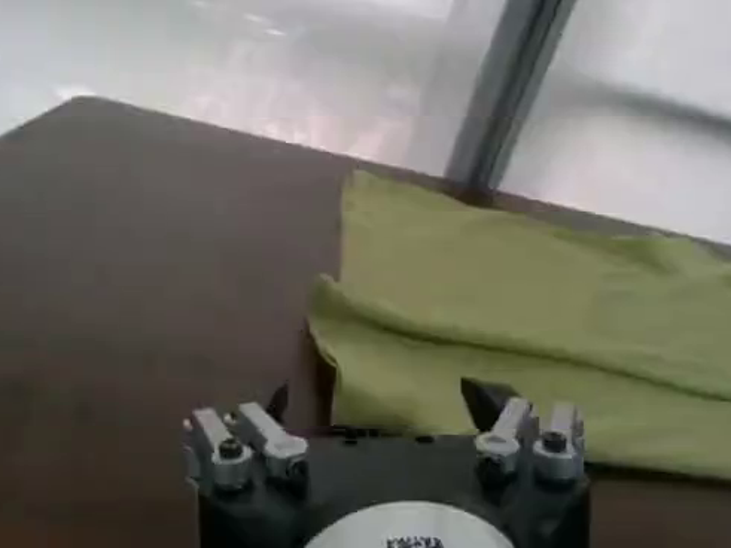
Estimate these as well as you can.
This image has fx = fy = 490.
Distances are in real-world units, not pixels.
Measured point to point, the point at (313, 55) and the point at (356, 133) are 12.3cm apart.
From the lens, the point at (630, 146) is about 78.6cm away.
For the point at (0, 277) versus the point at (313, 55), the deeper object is the point at (313, 55).
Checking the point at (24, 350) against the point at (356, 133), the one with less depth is the point at (24, 350).
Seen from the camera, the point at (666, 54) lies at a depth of 71.7cm.
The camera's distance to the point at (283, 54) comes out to 66.8cm.
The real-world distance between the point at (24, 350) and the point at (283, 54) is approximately 56.1cm.
